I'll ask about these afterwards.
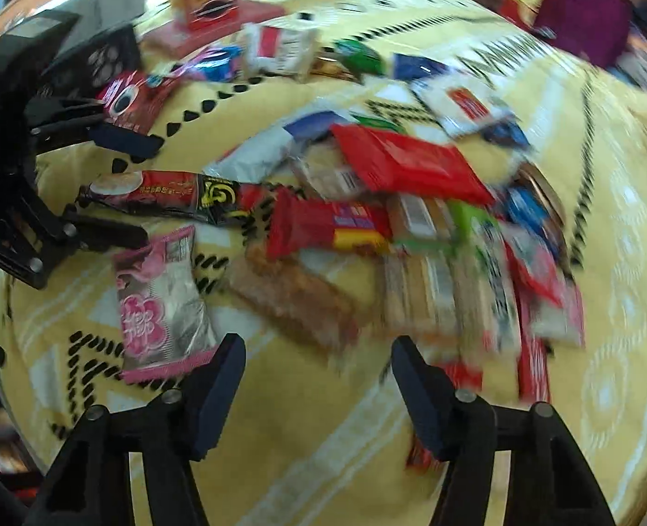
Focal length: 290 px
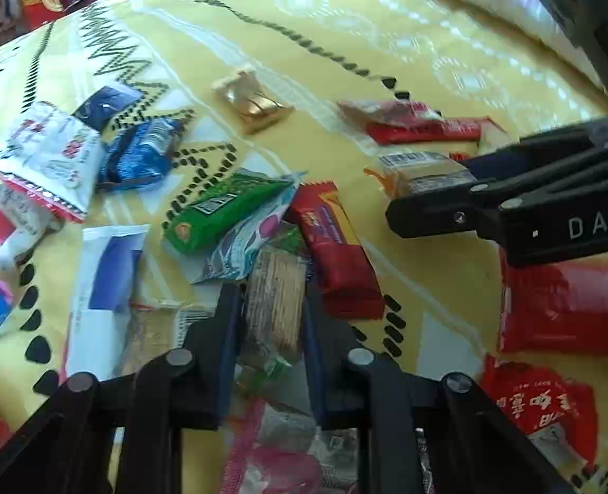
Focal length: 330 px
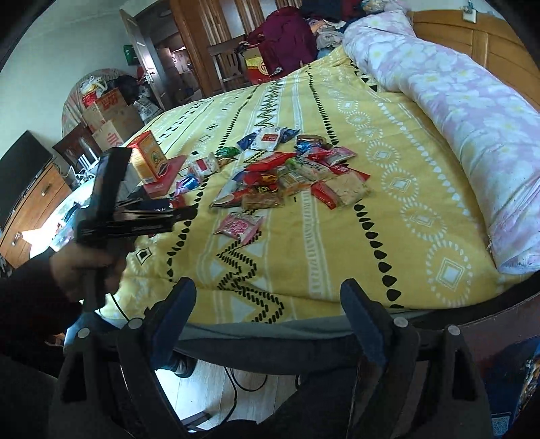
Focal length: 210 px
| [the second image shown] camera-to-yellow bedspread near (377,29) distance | 349 mm |
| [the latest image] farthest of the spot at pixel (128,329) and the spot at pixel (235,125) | The spot at pixel (235,125) |
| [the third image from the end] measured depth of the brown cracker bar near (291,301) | 133 mm |
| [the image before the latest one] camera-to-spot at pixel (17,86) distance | 287 mm |
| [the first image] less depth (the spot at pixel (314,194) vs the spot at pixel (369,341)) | The spot at pixel (369,341) |
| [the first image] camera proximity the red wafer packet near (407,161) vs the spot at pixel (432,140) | The red wafer packet near (407,161) |
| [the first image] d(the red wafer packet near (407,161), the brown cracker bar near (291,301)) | 102 mm |
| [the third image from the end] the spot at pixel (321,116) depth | 184 mm |
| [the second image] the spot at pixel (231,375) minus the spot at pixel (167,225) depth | -90 mm |
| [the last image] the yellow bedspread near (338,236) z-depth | 280 mm |
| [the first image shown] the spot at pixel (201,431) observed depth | 60 mm |
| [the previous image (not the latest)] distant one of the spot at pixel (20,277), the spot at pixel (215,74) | The spot at pixel (215,74) |
